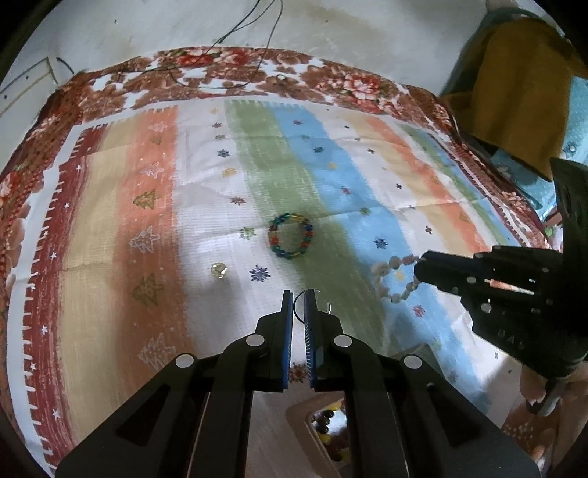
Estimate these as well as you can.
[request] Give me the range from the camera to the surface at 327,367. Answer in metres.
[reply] About 0.069 metres from the camera.
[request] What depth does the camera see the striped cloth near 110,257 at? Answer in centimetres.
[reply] About 20.5 centimetres.
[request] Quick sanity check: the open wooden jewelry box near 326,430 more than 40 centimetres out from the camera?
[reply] Nope.
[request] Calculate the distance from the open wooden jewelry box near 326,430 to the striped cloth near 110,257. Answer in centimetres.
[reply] roughly 31.3 centimetres
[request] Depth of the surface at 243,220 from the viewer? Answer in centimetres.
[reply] About 29.1 centimetres.
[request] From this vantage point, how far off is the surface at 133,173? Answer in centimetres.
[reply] The surface at 133,173 sits about 28.0 centimetres away.
